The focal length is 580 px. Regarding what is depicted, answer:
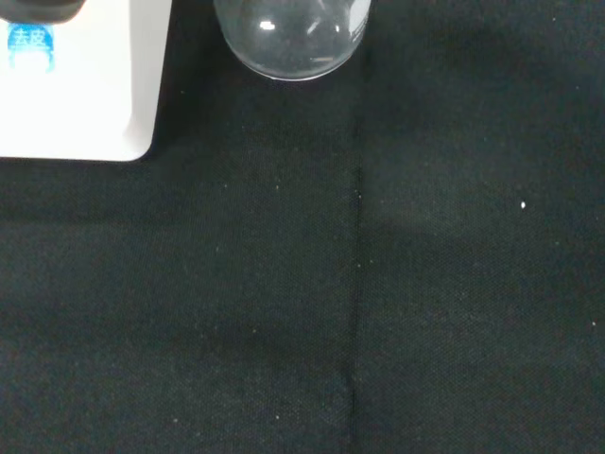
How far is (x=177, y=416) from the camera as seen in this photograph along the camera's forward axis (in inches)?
6.07

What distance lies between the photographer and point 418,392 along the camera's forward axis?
0.514ft

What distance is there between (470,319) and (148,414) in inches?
3.61

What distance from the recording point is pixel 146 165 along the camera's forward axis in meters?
0.180

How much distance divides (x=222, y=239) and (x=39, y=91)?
0.064 metres

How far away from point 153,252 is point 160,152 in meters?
0.033

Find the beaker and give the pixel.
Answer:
[293, 36]

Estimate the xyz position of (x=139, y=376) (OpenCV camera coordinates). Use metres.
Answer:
(-0.045, 0.041, 0.158)

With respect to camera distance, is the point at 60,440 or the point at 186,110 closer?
the point at 60,440

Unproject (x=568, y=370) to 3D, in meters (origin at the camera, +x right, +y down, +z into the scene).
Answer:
(0.072, 0.039, 0.159)

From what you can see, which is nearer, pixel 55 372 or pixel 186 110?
pixel 55 372

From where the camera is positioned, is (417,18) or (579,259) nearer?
(579,259)

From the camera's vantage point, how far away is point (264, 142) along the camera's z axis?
0.183 m

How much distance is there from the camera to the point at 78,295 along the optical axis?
0.544 feet

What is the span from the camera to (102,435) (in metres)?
0.152

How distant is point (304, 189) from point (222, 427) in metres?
0.072

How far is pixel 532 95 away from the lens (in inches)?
7.43

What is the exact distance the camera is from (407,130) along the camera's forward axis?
0.184 metres
